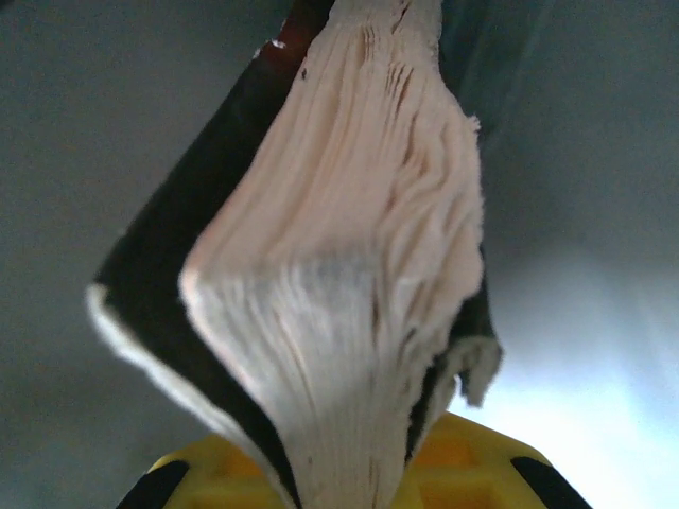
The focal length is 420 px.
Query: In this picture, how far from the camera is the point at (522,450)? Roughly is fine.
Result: 6 cm.
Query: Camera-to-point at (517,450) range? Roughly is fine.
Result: 6 cm.
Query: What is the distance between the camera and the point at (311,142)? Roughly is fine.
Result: 6 cm.
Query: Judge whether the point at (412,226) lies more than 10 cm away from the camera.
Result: No.
